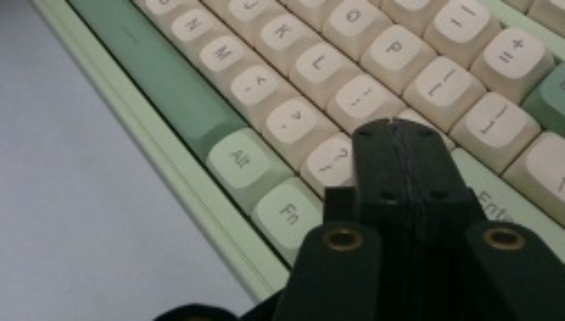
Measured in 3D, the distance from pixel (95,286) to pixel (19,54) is 12.4 centimetres.
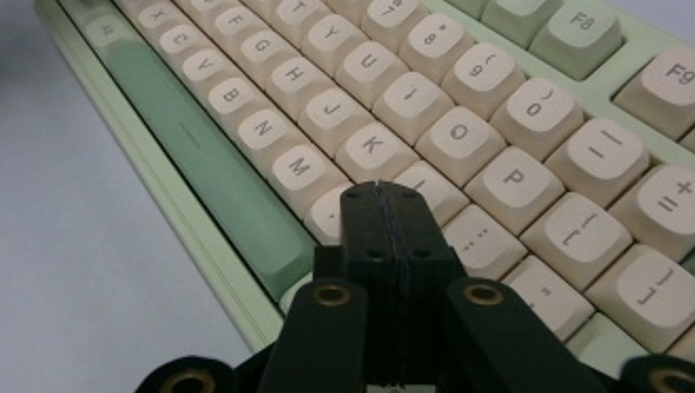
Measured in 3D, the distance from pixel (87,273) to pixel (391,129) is 11.6 centimetres.
